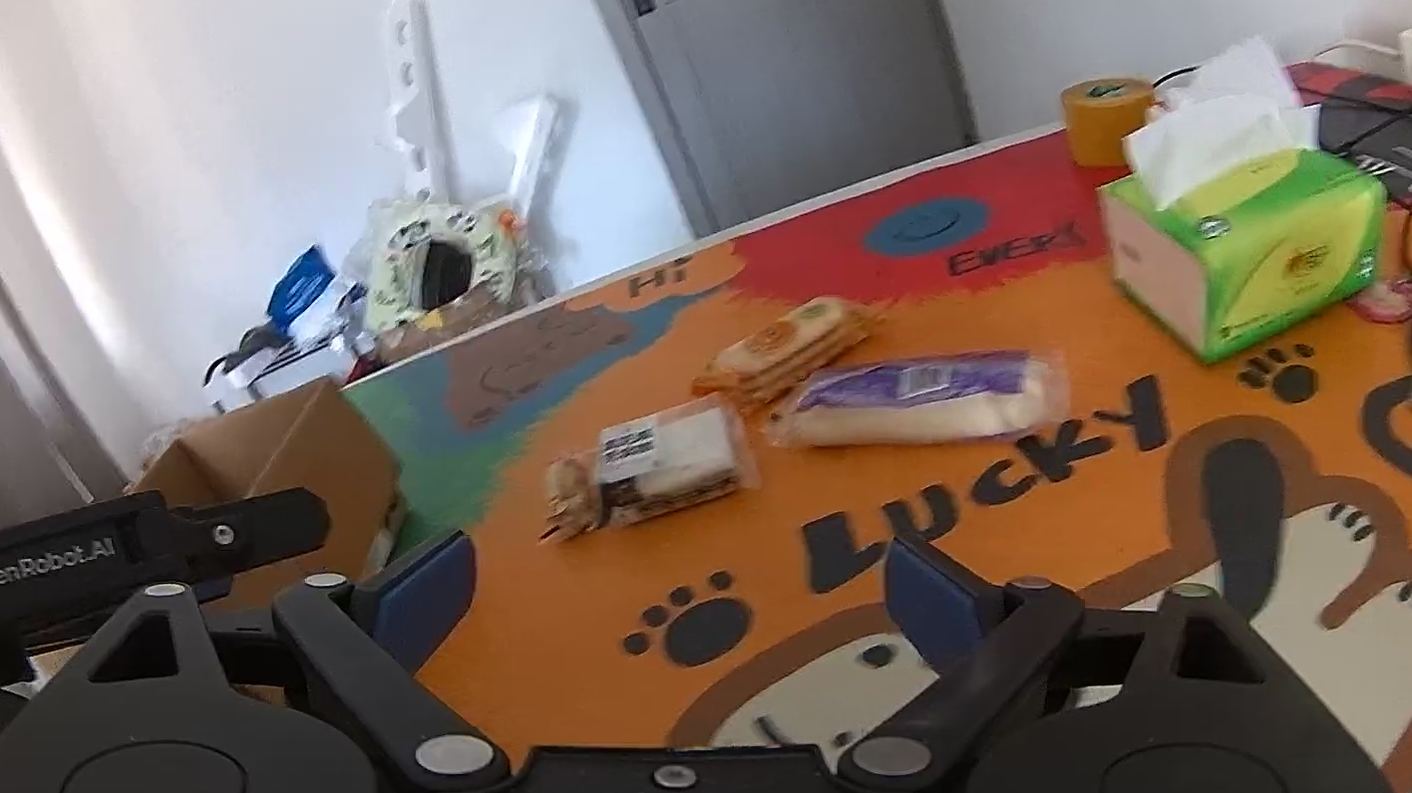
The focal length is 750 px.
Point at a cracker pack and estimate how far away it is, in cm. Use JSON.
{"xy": [794, 344], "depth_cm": 39.0}
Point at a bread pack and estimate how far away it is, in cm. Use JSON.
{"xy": [920, 395], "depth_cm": 30.5}
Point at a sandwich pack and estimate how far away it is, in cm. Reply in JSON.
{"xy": [670, 462], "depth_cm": 33.4}
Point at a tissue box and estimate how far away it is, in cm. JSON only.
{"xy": [1250, 242], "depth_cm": 24.3}
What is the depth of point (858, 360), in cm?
39.5
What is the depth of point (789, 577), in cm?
28.5
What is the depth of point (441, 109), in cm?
187.4
